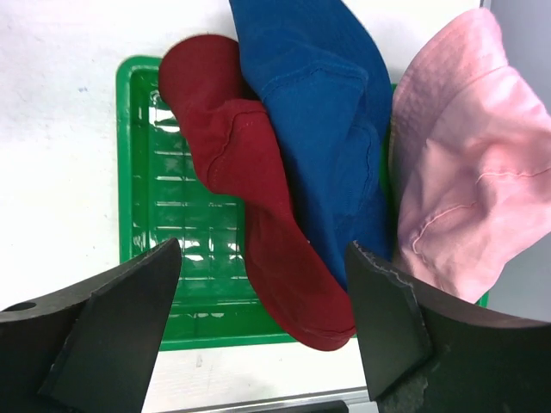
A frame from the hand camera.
Would the NumPy slice img[:, :img.shape[1] // 2] include the part of the green tray near (x=142, y=172)?
=> yes
If the blue hat near (x=318, y=112) drifted to the left in the image and the pink hat near (x=455, y=172) didn't move, would the two get closer horizontally?
=> no
In a camera frame with z pointing forward, is the z-offset from the dark red hat near (x=259, y=198) to the pink hat near (x=455, y=172) positive or negative?
=> positive
